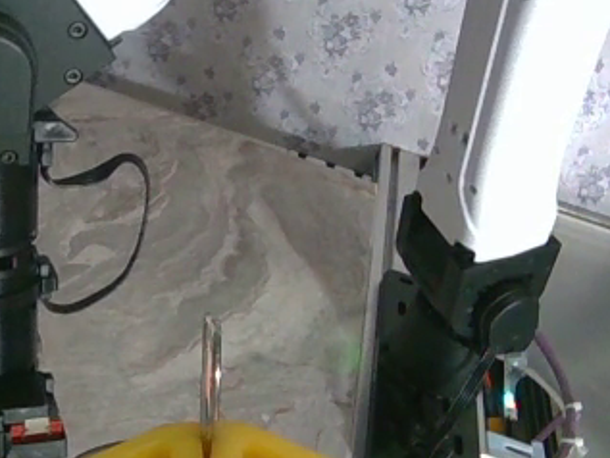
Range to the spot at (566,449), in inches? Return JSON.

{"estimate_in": 21.1}

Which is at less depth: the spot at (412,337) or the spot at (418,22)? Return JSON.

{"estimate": "spot at (412,337)"}

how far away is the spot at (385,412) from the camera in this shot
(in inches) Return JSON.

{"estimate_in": 19.7}

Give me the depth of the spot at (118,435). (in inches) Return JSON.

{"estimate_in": 16.9}

